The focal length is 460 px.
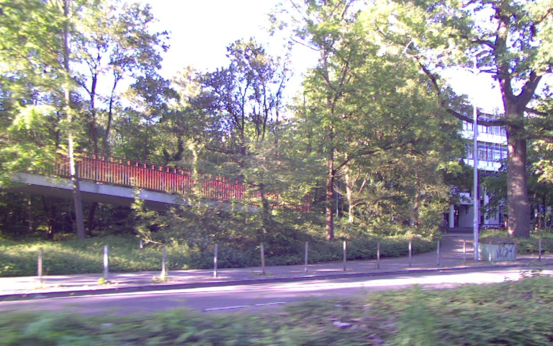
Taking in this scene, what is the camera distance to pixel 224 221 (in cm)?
1643

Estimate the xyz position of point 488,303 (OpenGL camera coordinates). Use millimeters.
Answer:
(2163, -1292, -4858)

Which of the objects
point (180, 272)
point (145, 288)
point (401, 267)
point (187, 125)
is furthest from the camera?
point (187, 125)

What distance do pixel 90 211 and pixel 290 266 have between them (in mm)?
13991

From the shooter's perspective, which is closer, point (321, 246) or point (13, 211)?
point (321, 246)

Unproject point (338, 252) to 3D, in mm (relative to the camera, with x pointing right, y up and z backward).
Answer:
(2548, -3156, -19233)

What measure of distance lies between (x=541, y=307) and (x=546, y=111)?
27908 mm

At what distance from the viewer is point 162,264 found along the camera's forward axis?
12118 millimetres

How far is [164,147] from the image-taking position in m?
31.6

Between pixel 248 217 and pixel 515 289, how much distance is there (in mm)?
13637

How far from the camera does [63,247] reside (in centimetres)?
1483

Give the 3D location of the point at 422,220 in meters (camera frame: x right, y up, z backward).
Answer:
(8.45, -2.70, -27.78)

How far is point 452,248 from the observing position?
940 inches

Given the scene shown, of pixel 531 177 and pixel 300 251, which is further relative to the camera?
pixel 531 177

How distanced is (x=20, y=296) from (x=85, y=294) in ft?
4.45

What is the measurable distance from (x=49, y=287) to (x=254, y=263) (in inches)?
286

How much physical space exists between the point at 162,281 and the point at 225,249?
4600mm

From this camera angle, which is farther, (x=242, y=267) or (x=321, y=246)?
(x=321, y=246)

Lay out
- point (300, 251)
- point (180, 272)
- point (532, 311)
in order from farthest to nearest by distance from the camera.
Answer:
point (300, 251)
point (180, 272)
point (532, 311)

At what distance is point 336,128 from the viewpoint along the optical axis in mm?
20724

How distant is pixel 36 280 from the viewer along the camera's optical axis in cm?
1037

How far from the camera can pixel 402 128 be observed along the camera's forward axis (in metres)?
18.3

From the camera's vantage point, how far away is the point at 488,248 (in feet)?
67.3
